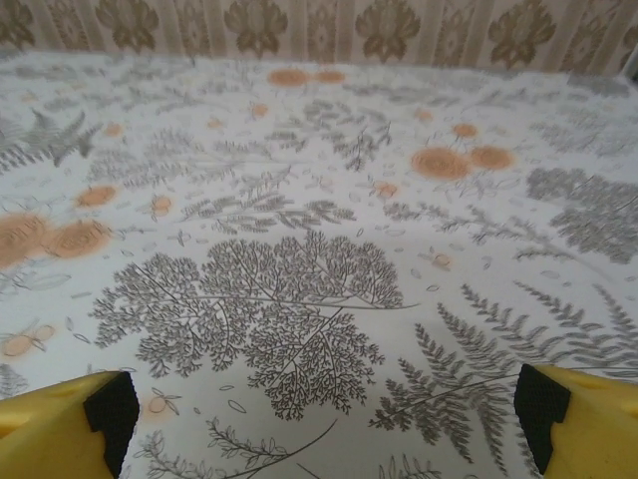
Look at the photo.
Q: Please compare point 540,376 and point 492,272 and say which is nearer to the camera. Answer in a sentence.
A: In the depth comparison of point 540,376 and point 492,272, the closer one is point 540,376.
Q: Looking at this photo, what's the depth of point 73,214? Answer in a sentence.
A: Along the camera's viewing axis, point 73,214 is 0.240 meters out.
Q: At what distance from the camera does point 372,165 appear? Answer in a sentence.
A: In this image, the depth of point 372,165 is roughly 0.280 meters.
